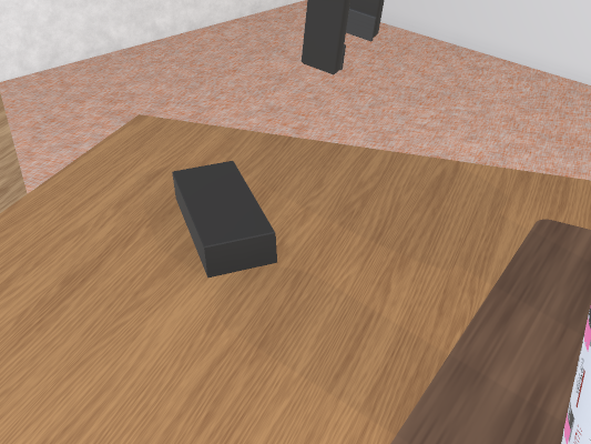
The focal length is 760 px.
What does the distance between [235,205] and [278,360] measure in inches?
6.01

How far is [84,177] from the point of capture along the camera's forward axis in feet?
2.288

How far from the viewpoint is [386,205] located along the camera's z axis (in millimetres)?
632

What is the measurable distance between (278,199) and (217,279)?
12.1cm

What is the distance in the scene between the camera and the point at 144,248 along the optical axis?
593 mm

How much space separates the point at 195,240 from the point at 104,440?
0.622ft

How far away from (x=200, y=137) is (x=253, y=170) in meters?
0.094

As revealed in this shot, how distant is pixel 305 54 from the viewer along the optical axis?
0.448 metres

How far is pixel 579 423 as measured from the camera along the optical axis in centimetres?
33.0

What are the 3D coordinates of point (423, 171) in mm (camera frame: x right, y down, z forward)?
(114, -45, 681)

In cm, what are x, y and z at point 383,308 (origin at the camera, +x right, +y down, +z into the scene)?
(6.0, 5.9, 51.7)

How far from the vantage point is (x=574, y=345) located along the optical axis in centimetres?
47.5

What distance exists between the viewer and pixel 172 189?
26.43 inches

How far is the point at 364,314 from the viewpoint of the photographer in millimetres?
511

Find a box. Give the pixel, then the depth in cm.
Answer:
[224, 219], 57.1 cm
